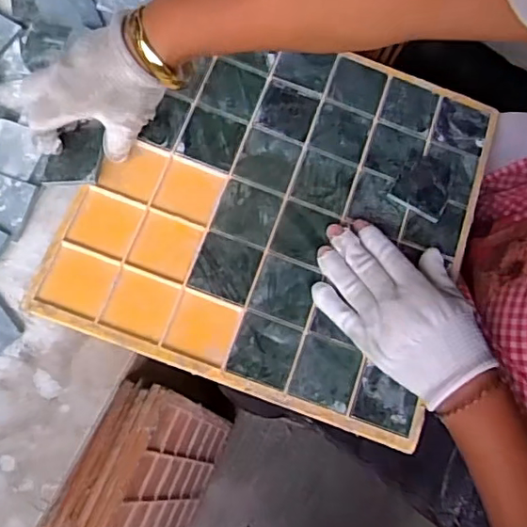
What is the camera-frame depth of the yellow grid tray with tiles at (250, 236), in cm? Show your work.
Edge pixels: (38, 271), (424, 417)
Real span parallel to the image plane ≈ 34.9 cm
Span in the image = √((424 − 38)² + (417 − 271)²) = 413 px
Focal length ≈ 560 px
Depth = focal length × real span / span in the image = 560 × 34.9 / 413 = 47.3 cm
